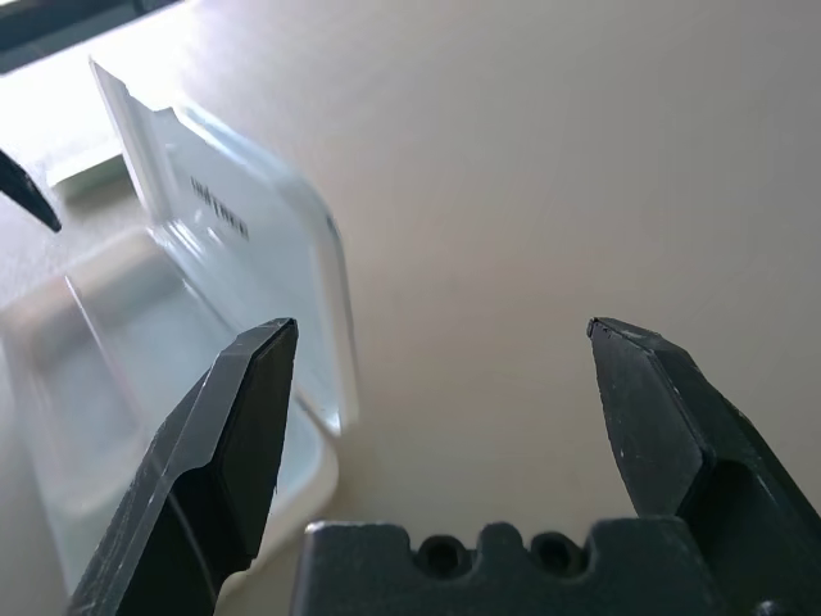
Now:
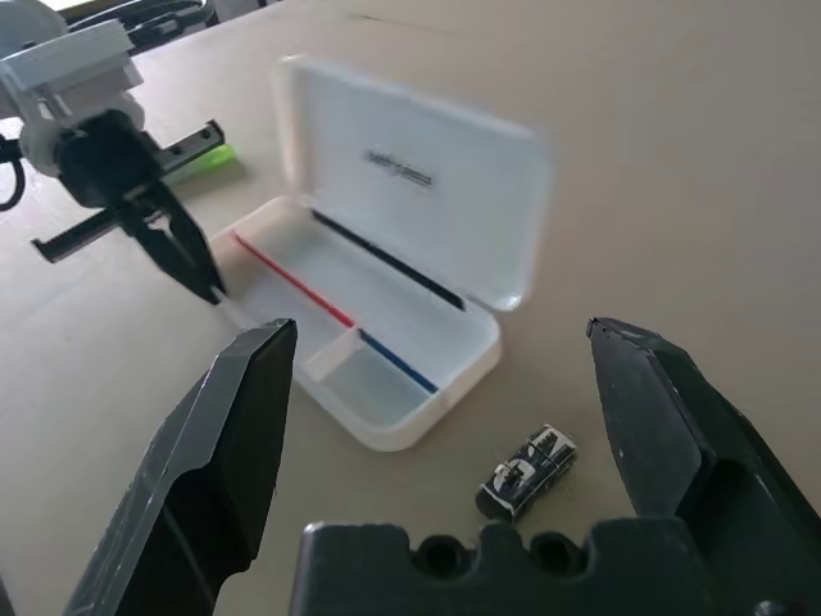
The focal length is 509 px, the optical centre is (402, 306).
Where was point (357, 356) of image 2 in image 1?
hidden
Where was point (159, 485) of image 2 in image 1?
on the gripper
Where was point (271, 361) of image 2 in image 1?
on the gripper
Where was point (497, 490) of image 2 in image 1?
hidden
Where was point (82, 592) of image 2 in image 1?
on the gripper
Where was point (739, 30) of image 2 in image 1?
out of view
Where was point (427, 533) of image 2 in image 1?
hidden
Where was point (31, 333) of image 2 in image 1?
out of view
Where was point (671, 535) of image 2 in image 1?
on the gripper
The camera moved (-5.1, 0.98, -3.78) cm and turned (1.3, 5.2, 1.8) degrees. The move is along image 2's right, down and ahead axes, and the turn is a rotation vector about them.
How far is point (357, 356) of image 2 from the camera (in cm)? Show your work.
Match in image 1: hidden, so can't triangulate
Depth: about 26.1 cm
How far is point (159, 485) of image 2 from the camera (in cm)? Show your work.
Match in image 1: it moves with the camera, so can't triangulate
Depth: about 7.2 cm
